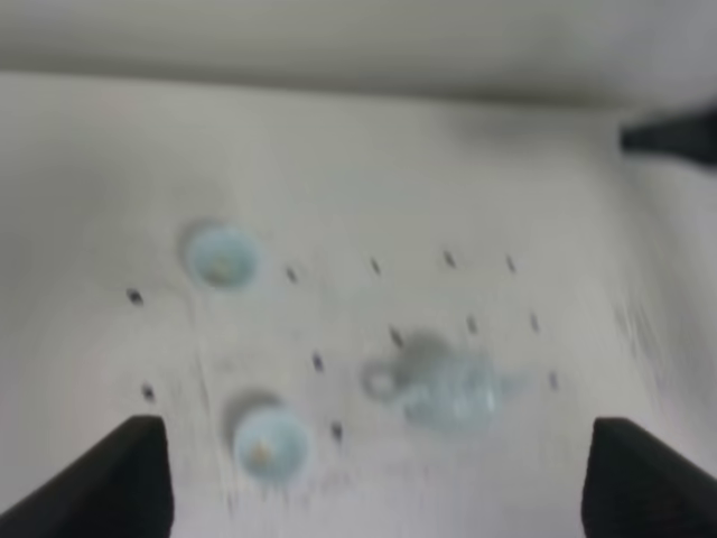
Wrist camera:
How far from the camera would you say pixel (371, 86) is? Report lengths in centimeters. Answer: 78.8 cm
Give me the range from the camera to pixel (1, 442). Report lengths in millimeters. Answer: 454 mm
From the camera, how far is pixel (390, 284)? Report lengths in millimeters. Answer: 650 mm
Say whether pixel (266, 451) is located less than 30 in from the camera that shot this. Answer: yes
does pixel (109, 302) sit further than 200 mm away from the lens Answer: yes
